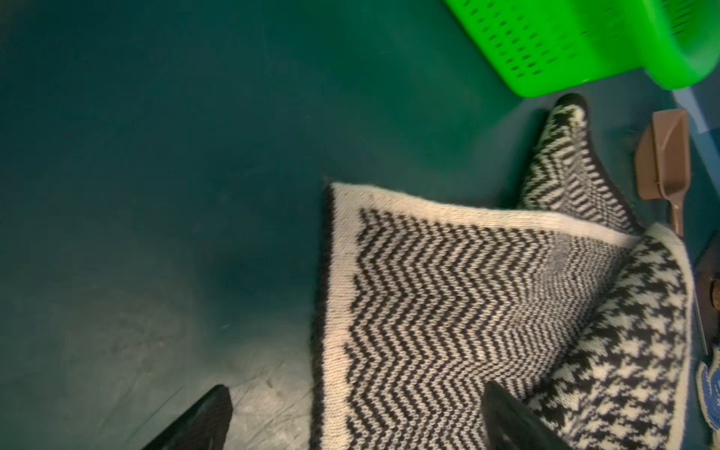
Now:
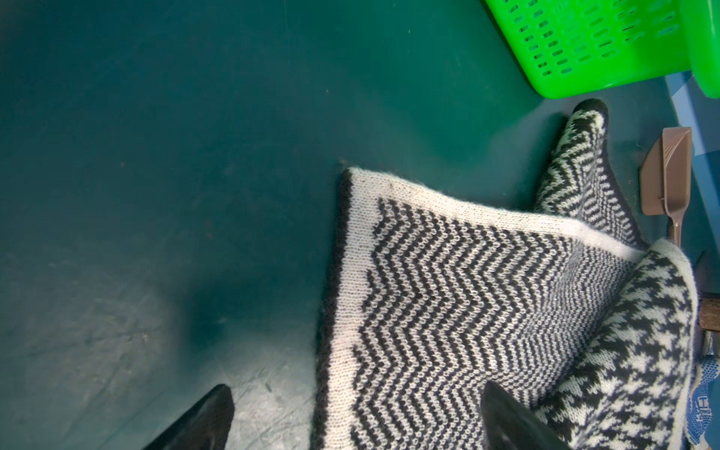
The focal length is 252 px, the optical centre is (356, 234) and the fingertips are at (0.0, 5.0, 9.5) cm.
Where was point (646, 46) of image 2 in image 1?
[603, 47]
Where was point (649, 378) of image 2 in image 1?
[643, 362]
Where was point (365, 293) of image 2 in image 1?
[352, 295]
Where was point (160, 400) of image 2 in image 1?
[176, 397]
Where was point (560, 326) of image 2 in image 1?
[550, 315]
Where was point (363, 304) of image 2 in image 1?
[351, 306]
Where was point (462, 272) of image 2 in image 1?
[446, 270]
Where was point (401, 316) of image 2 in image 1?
[388, 315]
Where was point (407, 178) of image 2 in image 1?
[387, 187]
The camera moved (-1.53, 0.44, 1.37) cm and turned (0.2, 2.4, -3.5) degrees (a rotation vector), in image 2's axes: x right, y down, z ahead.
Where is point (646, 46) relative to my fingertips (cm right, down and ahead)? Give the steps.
In image 1: (603, 47)
Lens distortion: small
Corrected for the turn = (603, 47) rotated by (-0.2, -2.4, 3.5) degrees = (593, 70)
Shift in x = 593 - 646 = -53 px
Pixels from centre = 593 - 356 = 237 px
Depth = (focal length × move right - pixels from centre × move ahead) / shift = (252 × (-1.53) - 237 × 1.37) / (-53) = (-385.56 - 324.69) / (-53) = -710.25 / (-53) = 13.4 cm
Right of the camera ≈ 15.4 cm
Down from the camera ≈ -9.5 cm
Offset = (right, down, depth) - fingertips = (15.4, -9.5, 13.4) - (0.0, 5.0, 9.5) = (15.4, -14.5, 3.9) cm
Between the fingers? no
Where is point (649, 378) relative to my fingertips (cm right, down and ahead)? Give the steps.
In image 1: (643, 362)
Lens distortion: small
Corrected for the turn = (643, 362) rotated by (-0.2, -2.4, 3.5) degrees = (612, 374)
Shift in x = 612 - 649 = -37 px
Pixels from centre = 612 - 356 = 256 px
Depth = (focal length × move right - pixels from centre × move ahead) / shift = (252 × (-1.53) - 256 × 1.37) / (-37) = (-385.56 - 350.72) / (-37) = -736.28 / (-37) = 19.9 cm
Right of the camera ≈ 23.3 cm
Down from the camera ≈ 10.6 cm
Offset = (right, down, depth) - fingertips = (23.3, 10.6, 19.9) - (0.0, 5.0, 9.5) = (23.3, 5.6, 10.4) cm
Between the fingers? no
